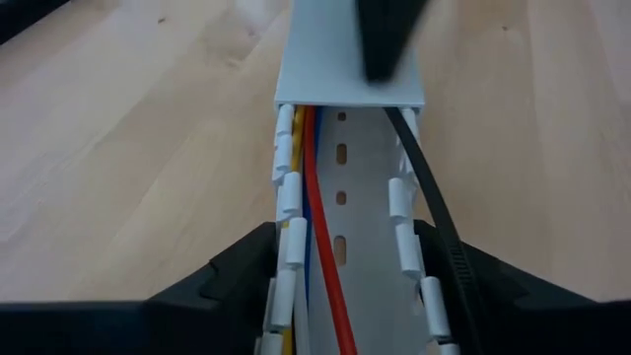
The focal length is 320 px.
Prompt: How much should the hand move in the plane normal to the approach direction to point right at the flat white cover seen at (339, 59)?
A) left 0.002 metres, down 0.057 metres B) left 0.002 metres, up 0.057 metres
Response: B)

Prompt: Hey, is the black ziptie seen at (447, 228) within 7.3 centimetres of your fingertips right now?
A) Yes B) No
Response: A)

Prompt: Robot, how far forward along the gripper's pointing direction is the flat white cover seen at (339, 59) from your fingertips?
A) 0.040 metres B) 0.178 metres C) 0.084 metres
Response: A)

